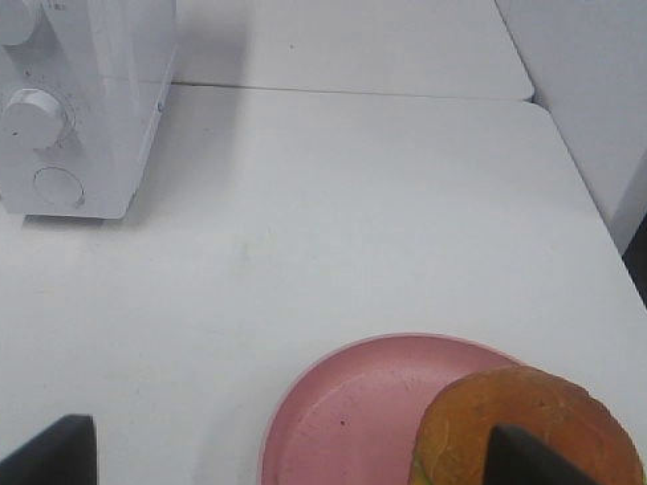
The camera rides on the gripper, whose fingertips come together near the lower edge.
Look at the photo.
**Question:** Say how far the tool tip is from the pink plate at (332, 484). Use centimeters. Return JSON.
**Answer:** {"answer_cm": 26.0}

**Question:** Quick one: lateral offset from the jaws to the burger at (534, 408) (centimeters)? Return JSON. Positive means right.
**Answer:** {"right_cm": 11.0}

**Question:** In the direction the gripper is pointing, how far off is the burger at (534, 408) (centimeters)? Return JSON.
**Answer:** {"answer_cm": 15.9}

